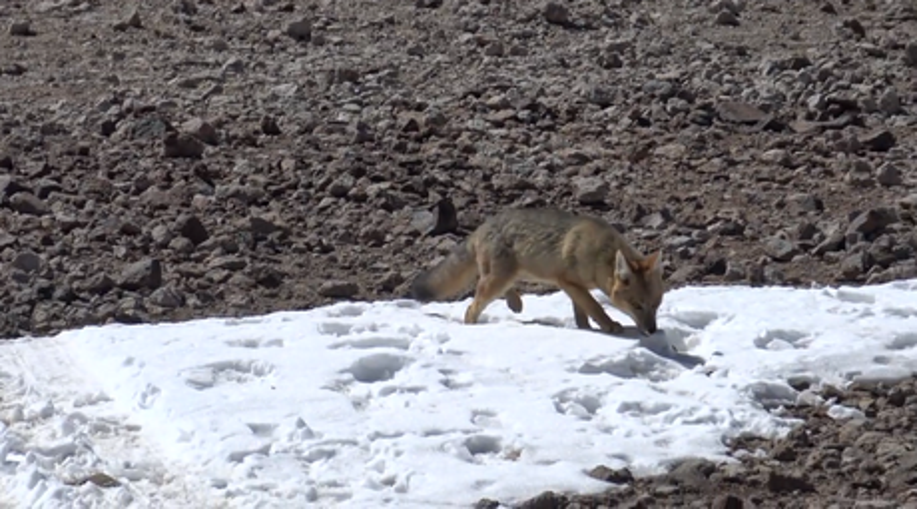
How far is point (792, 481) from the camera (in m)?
9.92
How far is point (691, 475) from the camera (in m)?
10.02
